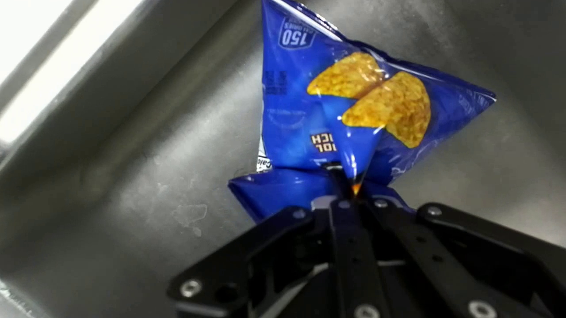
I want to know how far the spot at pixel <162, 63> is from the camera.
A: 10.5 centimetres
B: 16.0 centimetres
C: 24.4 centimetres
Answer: C
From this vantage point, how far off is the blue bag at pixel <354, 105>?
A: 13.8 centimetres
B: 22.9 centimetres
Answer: A
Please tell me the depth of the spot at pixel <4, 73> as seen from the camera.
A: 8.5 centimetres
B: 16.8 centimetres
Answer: B
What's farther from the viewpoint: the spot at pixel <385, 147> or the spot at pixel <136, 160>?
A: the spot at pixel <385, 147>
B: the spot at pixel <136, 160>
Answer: B
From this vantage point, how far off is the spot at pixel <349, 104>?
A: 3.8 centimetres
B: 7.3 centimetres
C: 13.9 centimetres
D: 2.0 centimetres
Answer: C
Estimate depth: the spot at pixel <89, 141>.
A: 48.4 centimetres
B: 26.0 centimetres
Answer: B
